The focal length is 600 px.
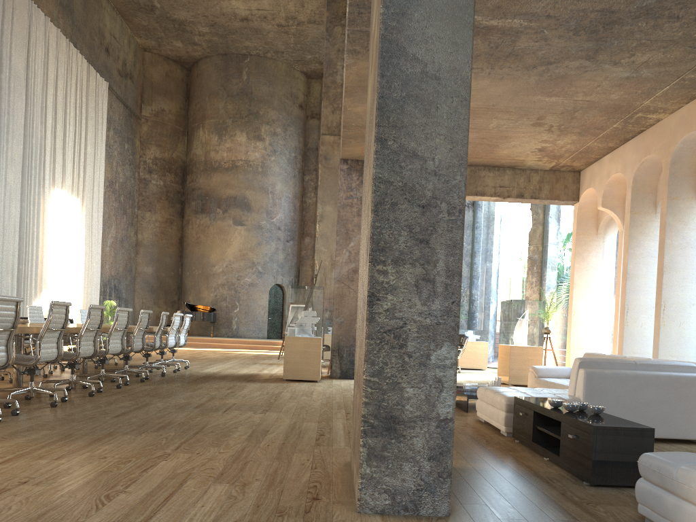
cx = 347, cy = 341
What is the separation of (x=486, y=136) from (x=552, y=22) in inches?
130

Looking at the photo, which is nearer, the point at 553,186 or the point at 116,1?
the point at 553,186

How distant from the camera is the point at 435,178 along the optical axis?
282 cm

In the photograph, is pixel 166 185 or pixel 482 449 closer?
pixel 482 449

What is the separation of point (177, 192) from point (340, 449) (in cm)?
2297

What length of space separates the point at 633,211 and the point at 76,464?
8.18m

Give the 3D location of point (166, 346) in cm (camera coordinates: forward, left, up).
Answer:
(1004, 306, -8)

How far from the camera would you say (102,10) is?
1951cm

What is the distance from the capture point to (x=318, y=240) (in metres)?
17.4

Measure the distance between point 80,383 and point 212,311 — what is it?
54.4ft

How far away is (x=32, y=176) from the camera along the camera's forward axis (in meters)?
15.2

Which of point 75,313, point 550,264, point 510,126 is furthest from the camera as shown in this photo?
point 550,264

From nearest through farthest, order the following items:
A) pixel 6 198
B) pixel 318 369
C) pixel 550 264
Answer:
1. pixel 318 369
2. pixel 6 198
3. pixel 550 264

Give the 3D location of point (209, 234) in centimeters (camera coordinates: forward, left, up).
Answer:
(2393, 554, 431)

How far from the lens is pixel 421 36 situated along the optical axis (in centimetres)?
281

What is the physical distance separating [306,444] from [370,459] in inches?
67.1

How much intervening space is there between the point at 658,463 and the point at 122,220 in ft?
73.2

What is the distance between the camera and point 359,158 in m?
10.4

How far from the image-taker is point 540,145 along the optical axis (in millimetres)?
9205

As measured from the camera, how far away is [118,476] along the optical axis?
3313mm

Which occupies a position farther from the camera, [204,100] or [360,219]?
[204,100]

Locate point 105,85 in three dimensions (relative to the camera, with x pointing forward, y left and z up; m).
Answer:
(19.62, 7.98, 8.43)

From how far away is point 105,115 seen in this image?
775 inches
